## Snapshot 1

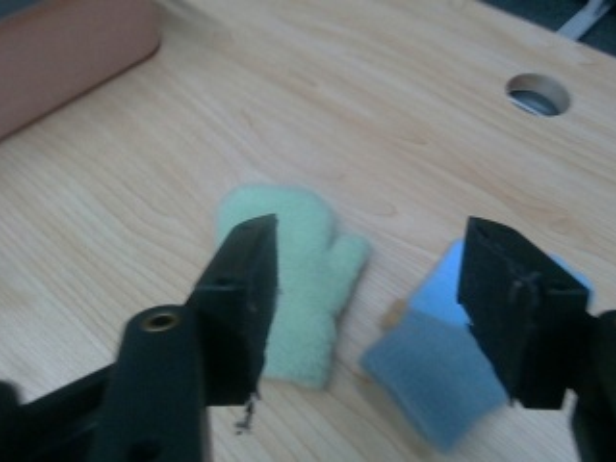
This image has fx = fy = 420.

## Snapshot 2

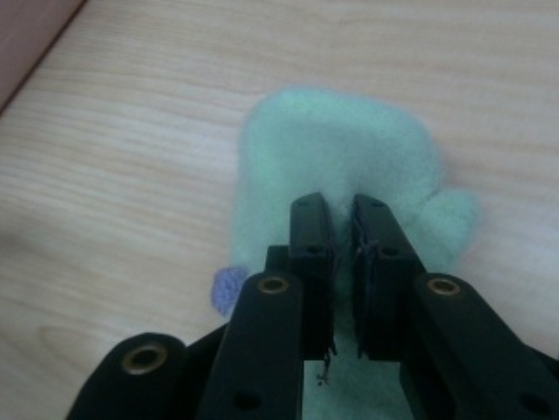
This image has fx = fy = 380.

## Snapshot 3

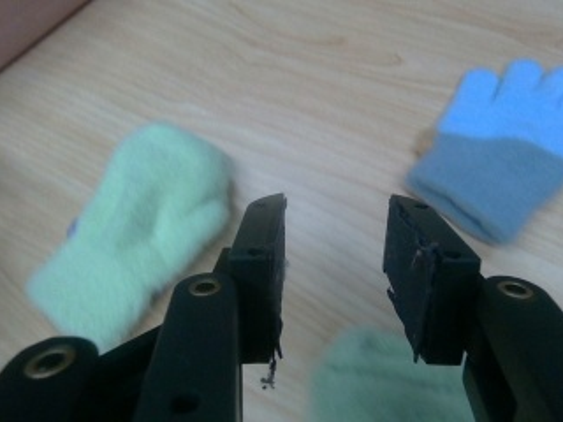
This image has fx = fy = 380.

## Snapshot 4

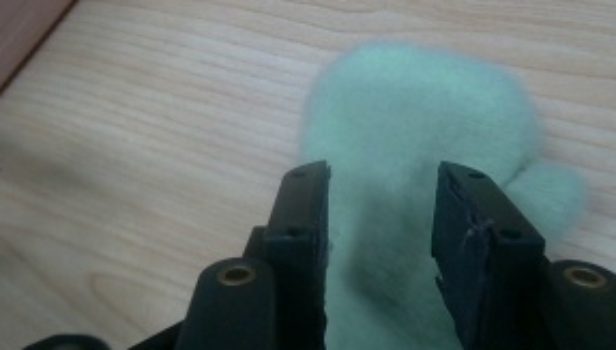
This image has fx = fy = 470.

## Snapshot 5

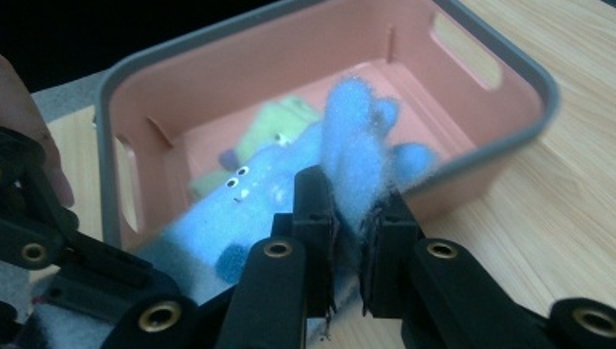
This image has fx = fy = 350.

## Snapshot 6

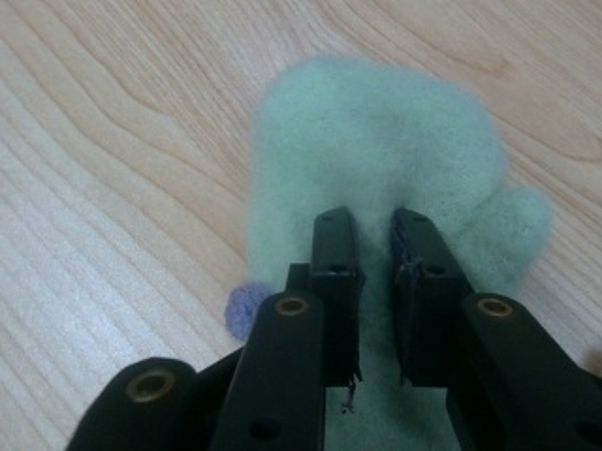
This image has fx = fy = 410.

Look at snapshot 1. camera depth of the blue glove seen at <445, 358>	20 cm
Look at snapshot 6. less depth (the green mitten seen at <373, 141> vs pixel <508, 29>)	the green mitten seen at <373, 141>
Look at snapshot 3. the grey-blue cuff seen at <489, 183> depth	18 cm
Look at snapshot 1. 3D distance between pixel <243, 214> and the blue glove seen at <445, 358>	13 cm
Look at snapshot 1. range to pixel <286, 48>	35 cm
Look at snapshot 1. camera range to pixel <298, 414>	20 cm
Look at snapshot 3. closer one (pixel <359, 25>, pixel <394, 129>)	pixel <394, 129>
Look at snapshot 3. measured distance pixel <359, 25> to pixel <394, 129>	9 cm
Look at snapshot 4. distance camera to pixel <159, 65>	19 cm
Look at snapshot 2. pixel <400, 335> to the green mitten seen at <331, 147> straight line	5 cm
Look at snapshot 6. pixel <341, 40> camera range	14 cm
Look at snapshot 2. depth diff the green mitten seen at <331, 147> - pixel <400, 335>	3 cm
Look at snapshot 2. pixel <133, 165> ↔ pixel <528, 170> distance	17 cm
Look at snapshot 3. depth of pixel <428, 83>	23 cm
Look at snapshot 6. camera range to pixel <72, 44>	14 cm
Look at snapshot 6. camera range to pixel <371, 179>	9 cm
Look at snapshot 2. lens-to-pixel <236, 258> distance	14 cm
